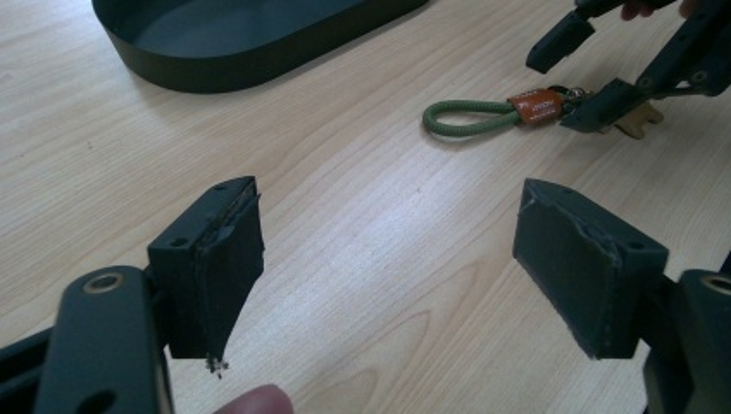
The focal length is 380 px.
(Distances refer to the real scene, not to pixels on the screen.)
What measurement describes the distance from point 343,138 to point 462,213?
89mm

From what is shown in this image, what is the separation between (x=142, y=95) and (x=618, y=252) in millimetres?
278

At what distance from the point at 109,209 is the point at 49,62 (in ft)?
0.449

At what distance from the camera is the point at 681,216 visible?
0.761ft

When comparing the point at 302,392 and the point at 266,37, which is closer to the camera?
the point at 302,392

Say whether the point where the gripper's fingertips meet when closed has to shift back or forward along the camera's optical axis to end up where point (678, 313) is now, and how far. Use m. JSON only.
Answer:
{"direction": "back", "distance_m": 0.044}

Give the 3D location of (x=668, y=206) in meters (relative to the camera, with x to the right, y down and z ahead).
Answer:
(0.192, -0.001, 0.235)

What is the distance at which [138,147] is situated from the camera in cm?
22.7

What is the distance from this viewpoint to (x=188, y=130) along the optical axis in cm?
23.7

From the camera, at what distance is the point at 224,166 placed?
0.226 metres

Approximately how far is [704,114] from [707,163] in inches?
2.00

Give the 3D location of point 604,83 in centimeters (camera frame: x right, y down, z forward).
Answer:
(18.6, -9.7, 29.0)

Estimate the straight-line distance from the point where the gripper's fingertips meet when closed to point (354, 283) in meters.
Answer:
0.098

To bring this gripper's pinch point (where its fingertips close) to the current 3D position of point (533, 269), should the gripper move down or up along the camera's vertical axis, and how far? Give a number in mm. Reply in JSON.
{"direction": "down", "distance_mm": 21}

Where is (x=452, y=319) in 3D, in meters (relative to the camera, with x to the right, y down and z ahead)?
(0.044, 0.057, 0.189)

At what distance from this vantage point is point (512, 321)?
19.1 centimetres

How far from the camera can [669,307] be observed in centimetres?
6.7

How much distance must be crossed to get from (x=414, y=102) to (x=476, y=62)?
0.070 meters

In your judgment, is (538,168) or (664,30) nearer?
(538,168)

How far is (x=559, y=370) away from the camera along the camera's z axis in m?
0.181

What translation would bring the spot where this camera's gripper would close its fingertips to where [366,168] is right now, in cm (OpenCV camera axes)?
(-0.4, -2.0, 12.5)

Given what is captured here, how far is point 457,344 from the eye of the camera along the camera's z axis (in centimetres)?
18.4

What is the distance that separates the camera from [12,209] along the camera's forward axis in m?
0.202

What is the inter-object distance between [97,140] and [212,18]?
0.135 meters

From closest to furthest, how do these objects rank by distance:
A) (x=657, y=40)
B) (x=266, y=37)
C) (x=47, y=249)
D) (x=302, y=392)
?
(x=302, y=392)
(x=47, y=249)
(x=266, y=37)
(x=657, y=40)

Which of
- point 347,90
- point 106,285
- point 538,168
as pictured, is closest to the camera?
point 106,285

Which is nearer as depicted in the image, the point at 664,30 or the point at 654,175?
the point at 654,175
